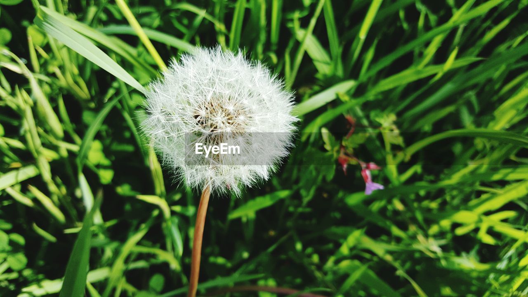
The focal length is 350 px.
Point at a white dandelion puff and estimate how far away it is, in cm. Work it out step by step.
Position in the image: (220, 118)
Edge pixels: (150, 88), (288, 149)
Size in the image = √((288 - 150)² + (149 - 88)²) = 151 px
Actual size ≈ 4.6 cm
Distance = focal length · actual size / size in the image = 350 · 4.6 / 151 = 10.7 cm
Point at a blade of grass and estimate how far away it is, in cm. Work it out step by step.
Position in the image: (82, 46)
Edge pixels: (37, 13), (145, 92)
Size in the image = √((145 - 37)² + (92 - 13)²) = 134 px
Actual size ≈ 4.0 cm
Distance = focal length · actual size / size in the image = 350 · 4.0 / 134 = 10.4 cm
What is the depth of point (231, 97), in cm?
10.7
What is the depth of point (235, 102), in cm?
10.6
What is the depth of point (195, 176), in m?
0.104
